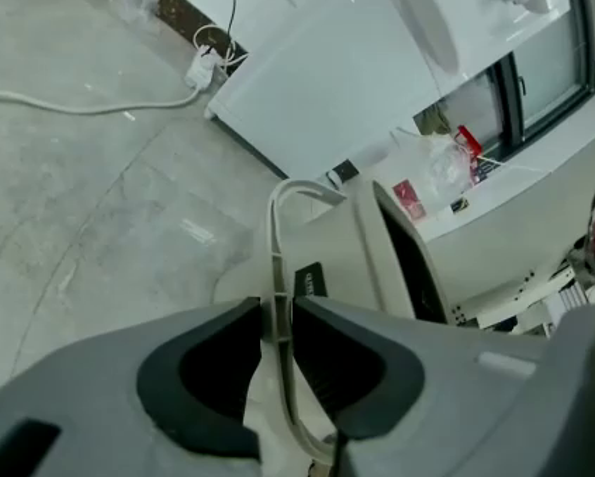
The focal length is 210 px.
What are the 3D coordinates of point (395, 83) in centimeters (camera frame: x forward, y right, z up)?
(30.9, 19.0, 27.2)

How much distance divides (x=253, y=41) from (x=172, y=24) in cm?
25.5

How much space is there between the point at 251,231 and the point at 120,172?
220 mm

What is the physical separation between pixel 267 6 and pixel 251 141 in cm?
40.0

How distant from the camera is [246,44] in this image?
0.426m

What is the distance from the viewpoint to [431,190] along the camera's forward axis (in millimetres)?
596

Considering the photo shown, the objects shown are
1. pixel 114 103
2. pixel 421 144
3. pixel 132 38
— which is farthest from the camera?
pixel 421 144

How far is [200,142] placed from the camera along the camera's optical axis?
33.3 centimetres

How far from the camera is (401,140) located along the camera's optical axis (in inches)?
26.62

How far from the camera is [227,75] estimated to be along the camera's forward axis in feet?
1.426

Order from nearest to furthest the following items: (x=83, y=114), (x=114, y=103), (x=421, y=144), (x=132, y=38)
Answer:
(x=83, y=114) → (x=114, y=103) → (x=132, y=38) → (x=421, y=144)

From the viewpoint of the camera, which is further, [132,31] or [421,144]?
[421,144]

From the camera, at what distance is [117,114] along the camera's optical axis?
21.1 cm

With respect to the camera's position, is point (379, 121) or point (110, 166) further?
point (379, 121)

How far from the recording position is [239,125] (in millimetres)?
379

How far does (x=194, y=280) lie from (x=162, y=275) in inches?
1.65

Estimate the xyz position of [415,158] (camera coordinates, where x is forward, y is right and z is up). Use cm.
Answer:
(59.9, 37.9, 23.8)

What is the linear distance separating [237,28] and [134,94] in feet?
1.264

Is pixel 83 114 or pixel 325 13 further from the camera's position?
pixel 325 13

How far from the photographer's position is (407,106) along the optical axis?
0.345 m

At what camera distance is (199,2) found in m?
0.311

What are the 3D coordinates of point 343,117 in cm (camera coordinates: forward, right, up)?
(36.9, 9.6, 23.3)

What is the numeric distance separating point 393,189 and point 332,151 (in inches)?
12.26
